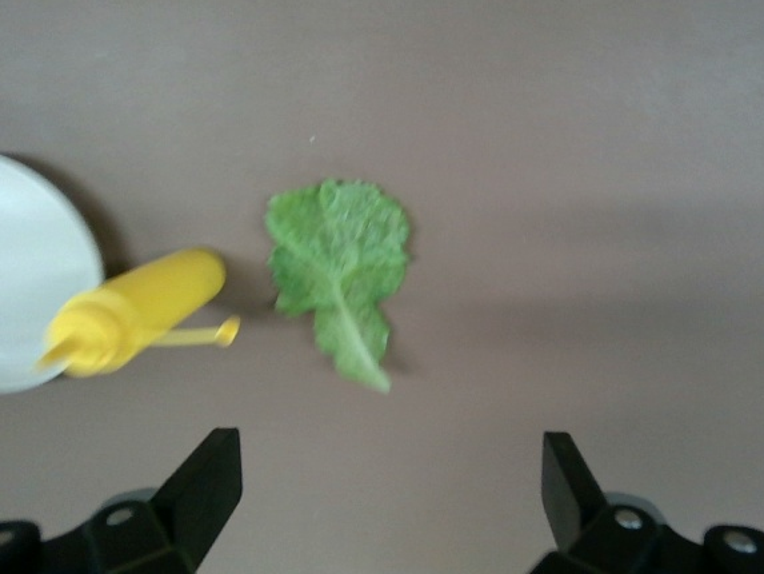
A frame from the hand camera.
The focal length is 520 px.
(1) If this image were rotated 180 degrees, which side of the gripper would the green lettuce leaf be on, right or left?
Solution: Right.
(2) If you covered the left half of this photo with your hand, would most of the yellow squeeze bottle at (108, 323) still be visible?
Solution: No.
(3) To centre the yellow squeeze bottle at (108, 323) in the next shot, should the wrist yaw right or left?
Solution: Left.
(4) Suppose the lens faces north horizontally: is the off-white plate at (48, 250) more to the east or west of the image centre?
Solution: West.
